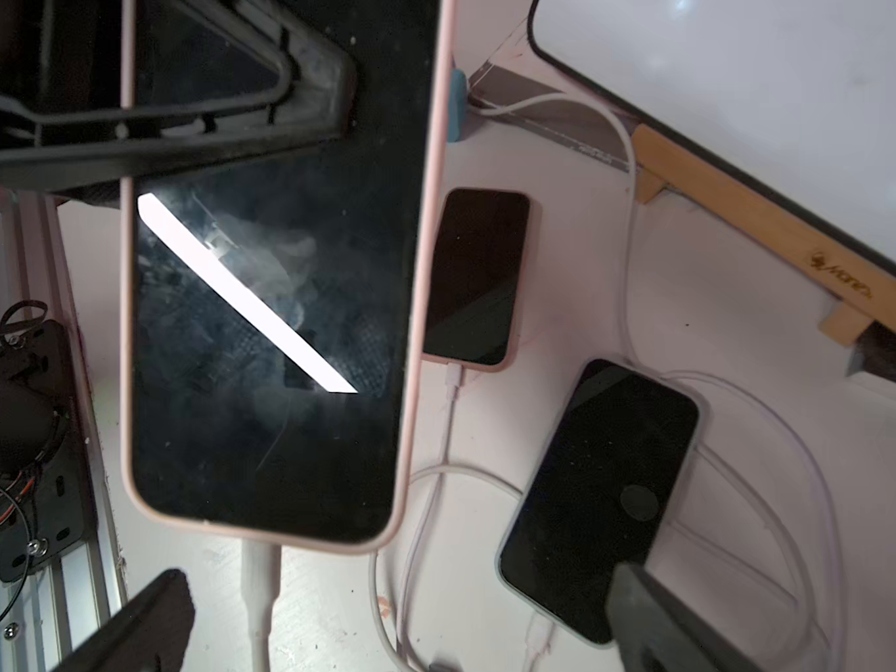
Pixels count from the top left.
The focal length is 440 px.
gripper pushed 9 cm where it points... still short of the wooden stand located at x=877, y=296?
Yes.
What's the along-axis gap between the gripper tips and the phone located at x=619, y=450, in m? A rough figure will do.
About 0.16 m along the axis.
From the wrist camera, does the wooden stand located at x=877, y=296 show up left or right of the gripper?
Going by the photo, right.
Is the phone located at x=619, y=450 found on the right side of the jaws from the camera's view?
Yes.
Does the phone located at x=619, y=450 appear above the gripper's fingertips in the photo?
Yes.
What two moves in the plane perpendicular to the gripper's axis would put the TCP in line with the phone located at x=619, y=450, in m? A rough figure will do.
It's 0.14 m to the right and 0.09 m down in the gripper's frame.
